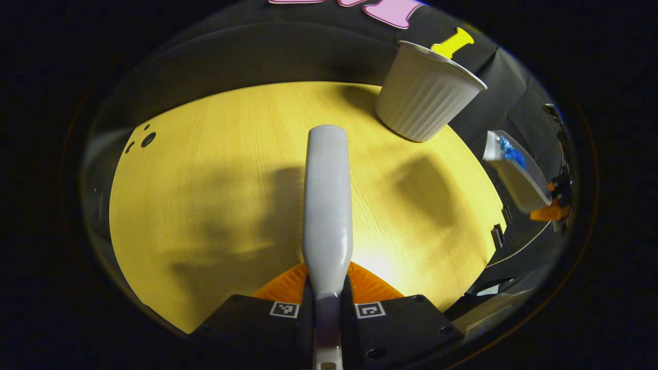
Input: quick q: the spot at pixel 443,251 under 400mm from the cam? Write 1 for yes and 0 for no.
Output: 1
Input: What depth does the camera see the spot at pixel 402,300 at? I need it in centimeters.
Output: ~6.8cm.
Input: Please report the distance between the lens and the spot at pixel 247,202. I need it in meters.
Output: ~0.196m.
